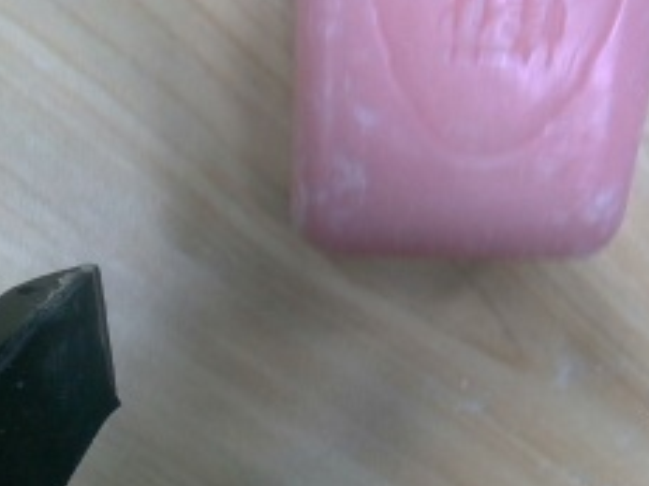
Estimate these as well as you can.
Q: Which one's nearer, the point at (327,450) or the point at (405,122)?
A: The point at (405,122).
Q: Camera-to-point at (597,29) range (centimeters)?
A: 7.5 centimeters.
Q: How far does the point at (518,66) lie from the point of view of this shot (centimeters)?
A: 7.6 centimeters.
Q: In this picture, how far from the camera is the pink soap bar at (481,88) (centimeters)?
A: 7.7 centimeters.
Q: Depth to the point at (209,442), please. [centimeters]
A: 13.0 centimeters.
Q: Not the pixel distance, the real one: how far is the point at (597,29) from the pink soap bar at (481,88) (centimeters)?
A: 1.6 centimeters.
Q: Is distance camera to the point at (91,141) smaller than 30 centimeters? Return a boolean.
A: True
